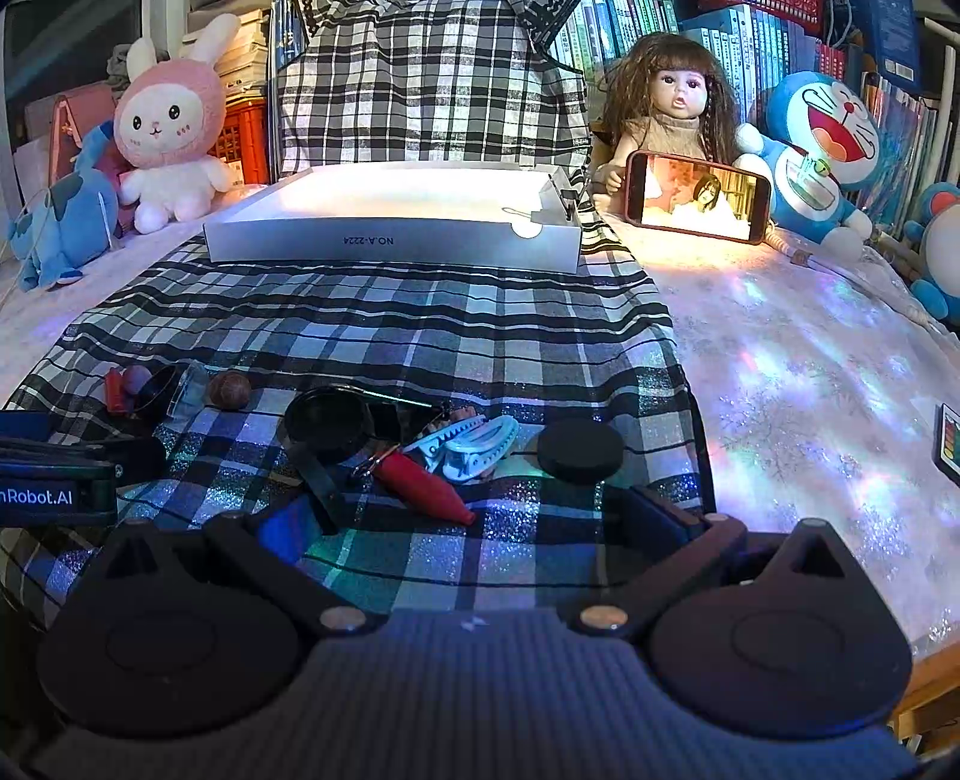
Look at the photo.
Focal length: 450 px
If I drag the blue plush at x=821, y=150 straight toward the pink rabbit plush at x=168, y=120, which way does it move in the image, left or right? left
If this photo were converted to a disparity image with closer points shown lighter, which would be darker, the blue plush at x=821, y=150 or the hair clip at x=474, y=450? the blue plush
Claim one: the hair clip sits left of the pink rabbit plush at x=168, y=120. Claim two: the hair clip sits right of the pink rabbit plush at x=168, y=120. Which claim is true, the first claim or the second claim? the second claim
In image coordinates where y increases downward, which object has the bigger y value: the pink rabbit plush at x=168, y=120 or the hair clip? the hair clip
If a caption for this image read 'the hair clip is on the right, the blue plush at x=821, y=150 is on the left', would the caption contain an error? yes
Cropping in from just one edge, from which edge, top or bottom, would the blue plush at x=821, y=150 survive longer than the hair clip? bottom
